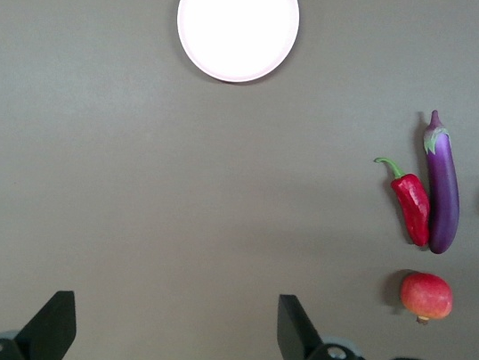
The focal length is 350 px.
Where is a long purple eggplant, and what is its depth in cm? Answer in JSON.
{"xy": [443, 192], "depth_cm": 58.1}
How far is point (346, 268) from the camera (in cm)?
64.2
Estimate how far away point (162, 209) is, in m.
0.636
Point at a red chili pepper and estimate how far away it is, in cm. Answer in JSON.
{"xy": [412, 197], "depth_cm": 58.5}
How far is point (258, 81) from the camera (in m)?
0.600
